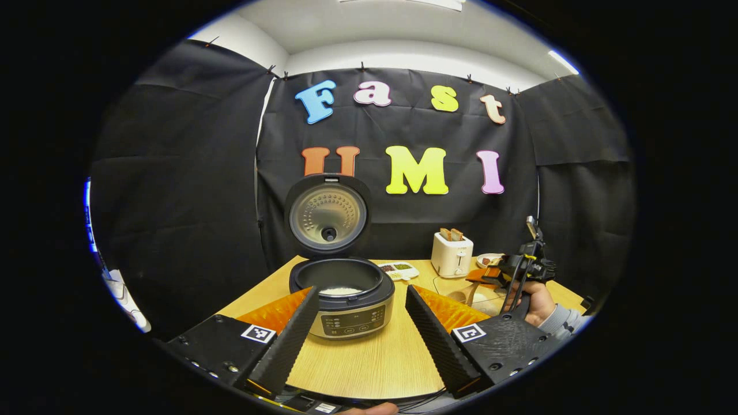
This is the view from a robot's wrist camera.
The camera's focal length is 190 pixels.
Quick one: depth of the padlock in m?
This photo doesn't show any padlock.
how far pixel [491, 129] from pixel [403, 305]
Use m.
Roughly 1.146 meters.
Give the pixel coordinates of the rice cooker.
[348, 308]
